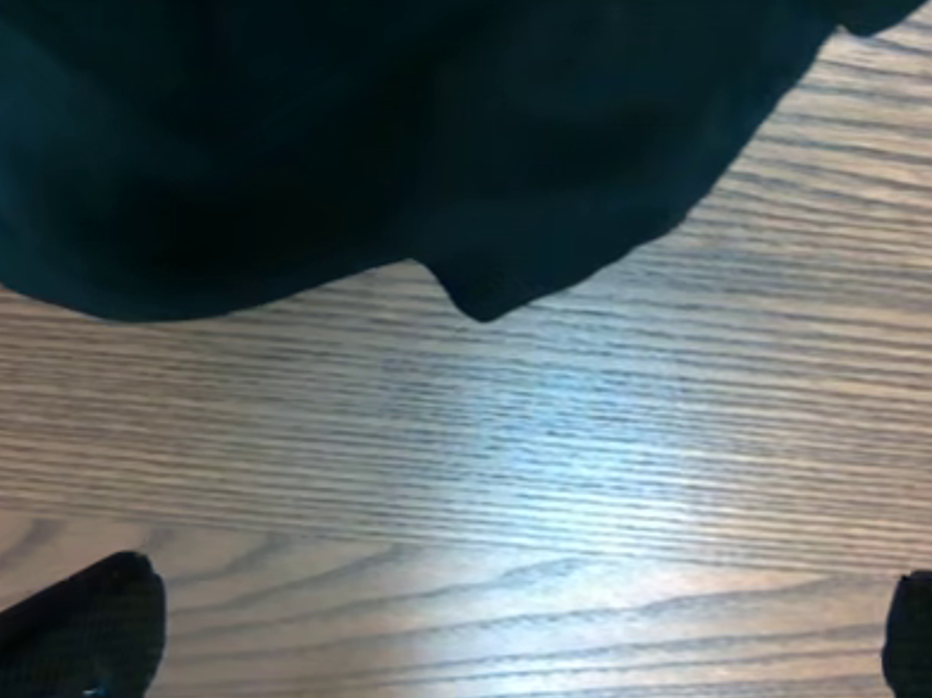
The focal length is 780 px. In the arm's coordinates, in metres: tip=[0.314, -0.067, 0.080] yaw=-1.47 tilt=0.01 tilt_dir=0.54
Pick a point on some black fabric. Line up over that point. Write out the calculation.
Black fabric: at (314, 84)
Spot straight below the gripper: (532, 307)
Gap right in the picture ≈ -0.043 m
Gap up in the picture ≈ 0.049 m
Picture right, in the arm's axes = (cos(yaw), sin(yaw)) = (cos(-1.47), sin(-1.47)) = (0.101, -0.995)
Picture up, in the arm's axes = (-sin(yaw), cos(yaw)) = (0.995, 0.101)
Move = gap right × picture right + gap up × picture up = -0.043 × (0.101, -0.995) + 0.049 × (0.995, 0.101) = (0.044, 0.048) m
New position = tip + move = (0.314, -0.067) + (0.044, 0.048) = (0.358, -0.019) m
Length of the move = √(0.044² + 0.048²) = 0.065 m
Lined up before the move (within 0.02 m)? 0.065 ≥ 0.02, so no
